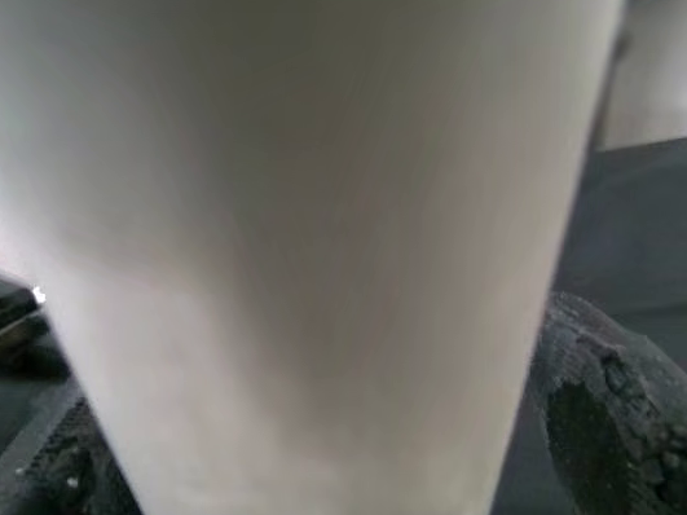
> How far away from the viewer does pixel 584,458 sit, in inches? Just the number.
3
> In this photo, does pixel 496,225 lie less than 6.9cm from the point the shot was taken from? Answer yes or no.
Yes
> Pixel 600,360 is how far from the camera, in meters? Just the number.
0.07
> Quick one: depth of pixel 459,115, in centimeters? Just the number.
4
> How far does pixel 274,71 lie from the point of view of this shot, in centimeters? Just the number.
4
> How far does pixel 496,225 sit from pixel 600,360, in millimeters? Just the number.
33
